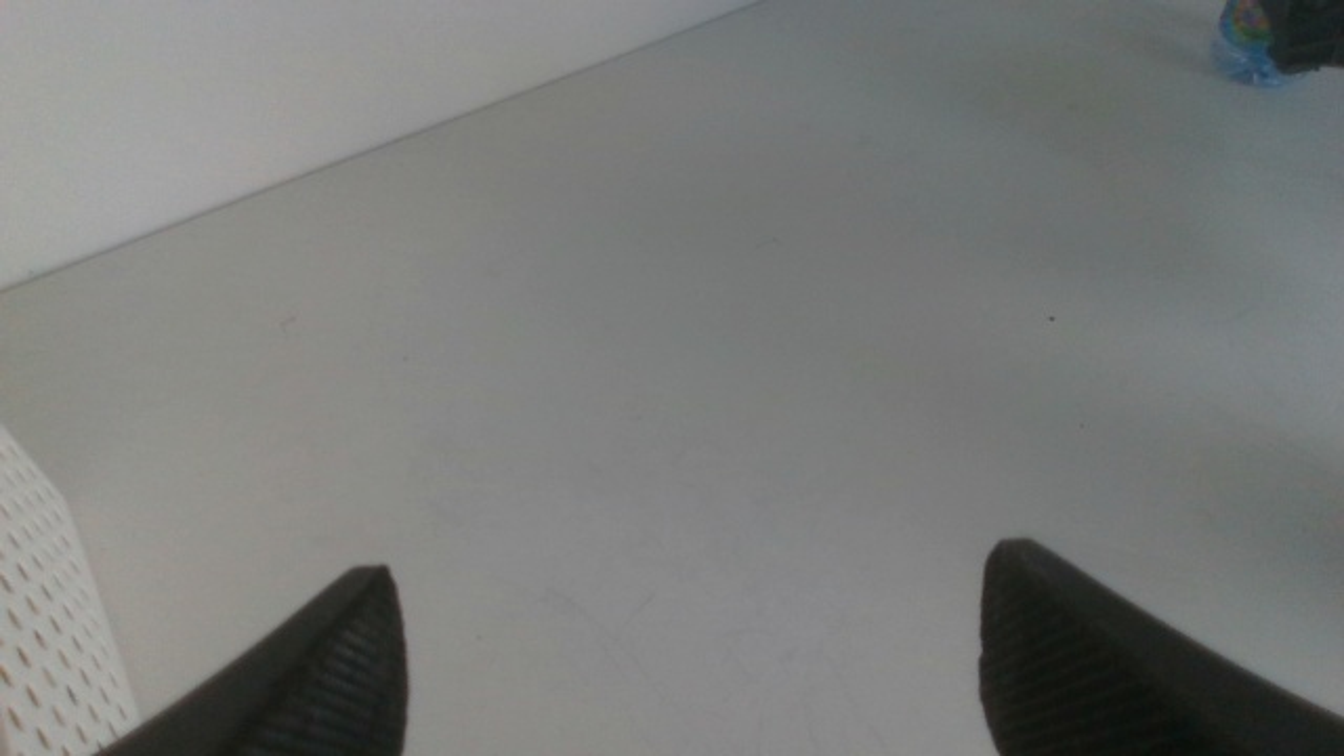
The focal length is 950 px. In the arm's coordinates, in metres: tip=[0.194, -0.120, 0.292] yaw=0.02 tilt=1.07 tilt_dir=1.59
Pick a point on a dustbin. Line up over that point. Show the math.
Dustbin: at (38, 612)
Spot straight below the gripper: below the picture
Gap right in the picture ≈ -0.250 m
Gap up in the picture ≈ 0.117 m
Picture right, in the arm's axes = (cos(yaw), sin(yaw)) = (cos(0.02), sin(0.02)) = (1.000, 0.020)
Picture up, in the arm's axes = (-sin(yaw), cos(yaw)) = (-0.020, 1.000)
Move = gap right × picture right + gap up × picture up = -0.250 × (1.000, 0.020) + 0.117 × (-0.020, 1.000) = (-0.252, 0.112) m
New position = tip + move = (0.194, -0.120) + (-0.252, 0.112) = (-0.058, -0.008) m
Length of the move = √((-0.252)² + 0.112²) = 0.276 m
Lined up already (within 0.02 m)? 0.276 ≥ 0.02, so no
